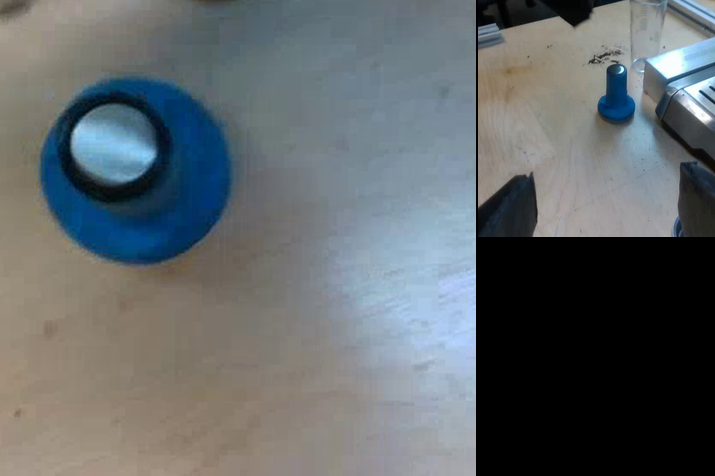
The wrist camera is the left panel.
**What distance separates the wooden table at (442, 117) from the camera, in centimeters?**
29.4 centimeters

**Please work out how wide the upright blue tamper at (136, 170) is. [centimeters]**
5.1 centimeters

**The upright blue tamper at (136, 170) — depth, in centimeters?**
22.1 centimeters

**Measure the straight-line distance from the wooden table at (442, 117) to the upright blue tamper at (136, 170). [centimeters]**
10.9 centimeters

